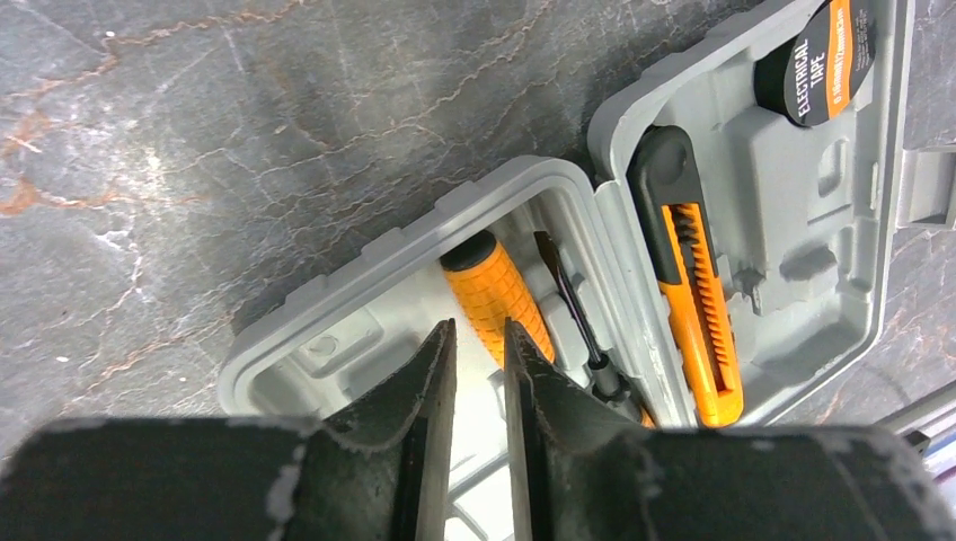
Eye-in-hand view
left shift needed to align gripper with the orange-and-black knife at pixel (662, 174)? No.
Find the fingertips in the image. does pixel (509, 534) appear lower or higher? In the image, pixel (509, 534) appears lower than the fingertips.
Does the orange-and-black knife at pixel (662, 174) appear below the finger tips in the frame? No.
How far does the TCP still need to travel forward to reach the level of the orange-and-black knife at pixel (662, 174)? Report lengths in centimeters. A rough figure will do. Looks like 4 cm.
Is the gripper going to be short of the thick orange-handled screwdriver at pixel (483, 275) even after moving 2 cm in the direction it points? No.
